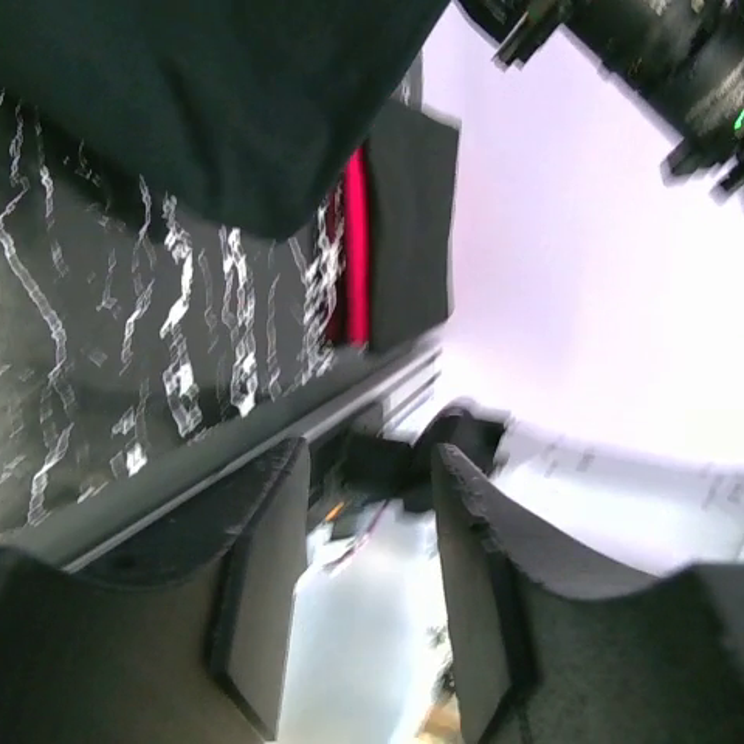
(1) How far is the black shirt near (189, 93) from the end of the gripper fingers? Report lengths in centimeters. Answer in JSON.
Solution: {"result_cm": 20}
